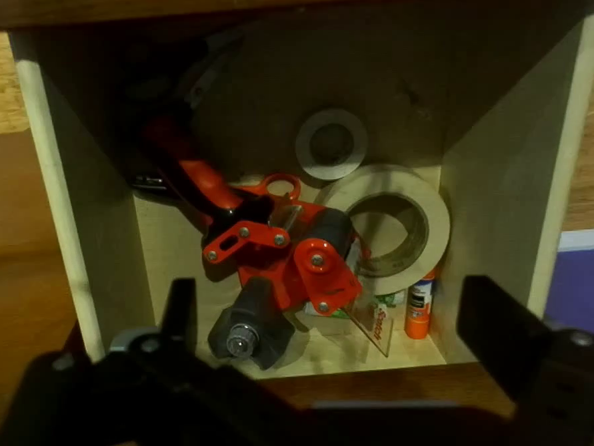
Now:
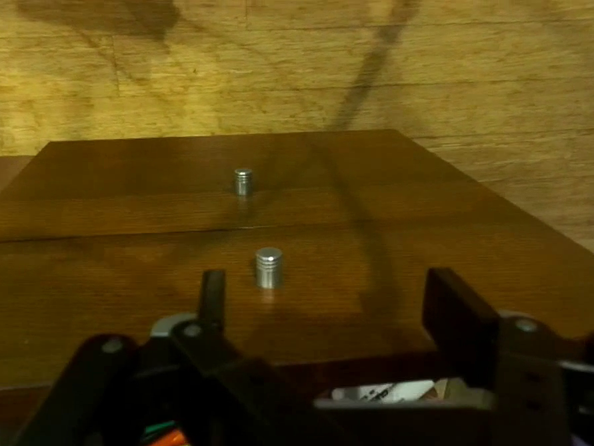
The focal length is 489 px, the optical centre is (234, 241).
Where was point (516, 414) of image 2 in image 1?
on the gripper
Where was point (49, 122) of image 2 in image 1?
hidden
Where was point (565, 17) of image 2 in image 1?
out of view
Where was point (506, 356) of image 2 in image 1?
on the gripper
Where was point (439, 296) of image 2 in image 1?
on the gripper
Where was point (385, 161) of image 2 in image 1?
out of view
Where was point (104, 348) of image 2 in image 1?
on the gripper
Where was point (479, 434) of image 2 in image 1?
on the gripper
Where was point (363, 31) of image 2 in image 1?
out of view
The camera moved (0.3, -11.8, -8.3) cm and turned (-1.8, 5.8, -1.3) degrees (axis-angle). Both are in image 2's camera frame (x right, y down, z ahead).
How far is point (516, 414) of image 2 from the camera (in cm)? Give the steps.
In image 1: it moves with the camera, so can't triangulate
Estimated depth ≈ 8.3 cm
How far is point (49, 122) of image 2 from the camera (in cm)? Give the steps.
In image 1: hidden, so can't triangulate
Estimated depth ≈ 123.0 cm
